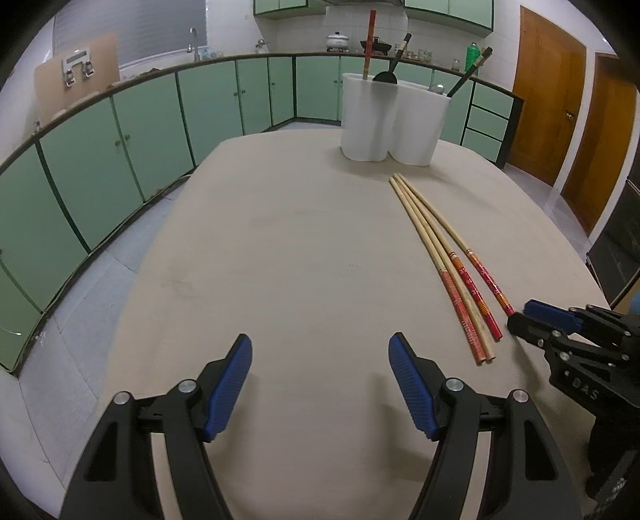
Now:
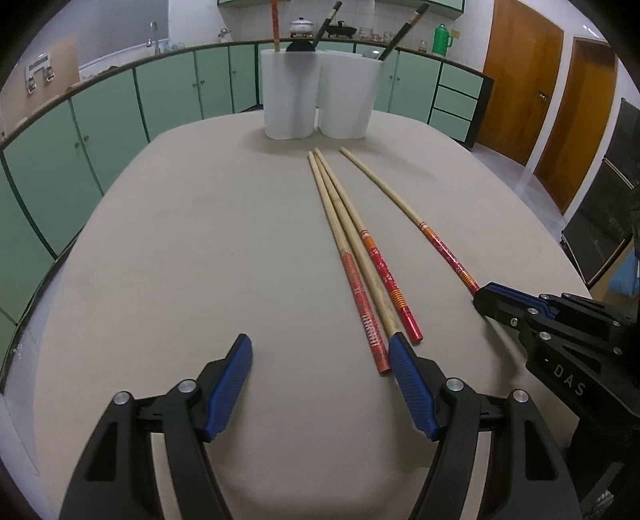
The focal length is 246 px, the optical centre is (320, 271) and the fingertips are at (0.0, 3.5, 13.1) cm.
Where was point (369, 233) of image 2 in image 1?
[456, 254]
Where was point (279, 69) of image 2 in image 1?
[365, 96]
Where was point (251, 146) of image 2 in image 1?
[332, 164]
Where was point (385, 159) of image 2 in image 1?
[450, 187]
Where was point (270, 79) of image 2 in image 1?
[355, 104]
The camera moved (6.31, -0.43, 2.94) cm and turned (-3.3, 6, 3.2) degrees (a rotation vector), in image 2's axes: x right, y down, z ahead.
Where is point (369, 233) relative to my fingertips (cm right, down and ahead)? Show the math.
In image 1: (456, 254)
Lens distortion: too large to triangulate
Estimated depth ≈ 17.8 cm
Right of the camera ≈ 3.6 cm
Down from the camera ≈ -2.9 cm
Offset = (right, down, depth) - fingertips = (3.6, -2.9, 17.8) - (0.0, 3.5, 13.1) = (3.6, -6.4, 4.7) cm
Between the fingers? no
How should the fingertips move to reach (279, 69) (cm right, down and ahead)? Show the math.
In image 1: (365, 96)
Lens distortion: too large to triangulate
Estimated depth ≈ 19.8 cm
Right of the camera ≈ -4.5 cm
Down from the camera ≈ -22.2 cm
Offset = (right, down, depth) - fingertips = (-4.5, -22.2, 19.8) - (0.0, 3.5, 13.1) = (-4.5, -25.7, 6.7) cm
Between the fingers? no
